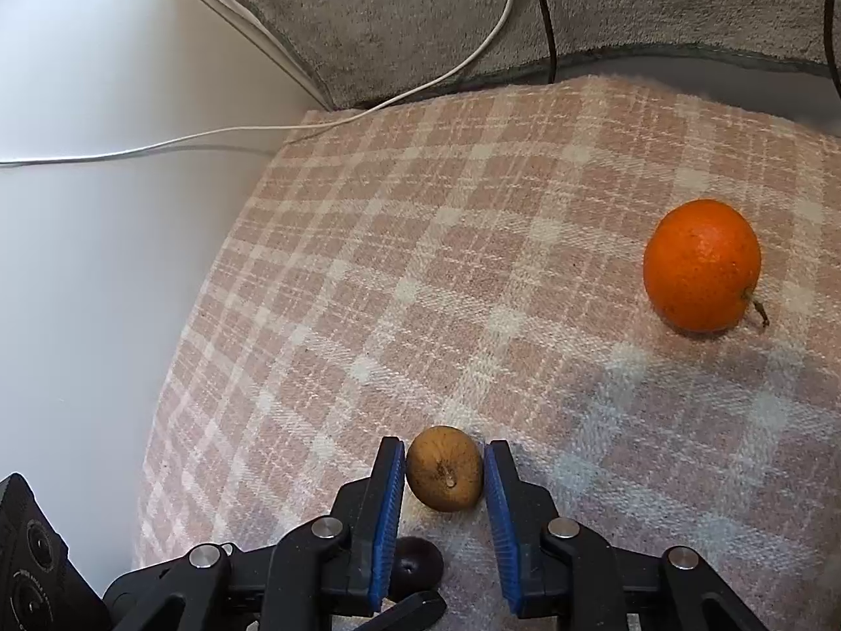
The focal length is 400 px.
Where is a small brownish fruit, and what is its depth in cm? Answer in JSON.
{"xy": [444, 468], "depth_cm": 11.9}
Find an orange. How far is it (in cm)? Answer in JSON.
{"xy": [701, 266], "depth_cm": 8.4}
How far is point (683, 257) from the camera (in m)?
0.086
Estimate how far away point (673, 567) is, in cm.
6.1
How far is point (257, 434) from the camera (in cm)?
19.2
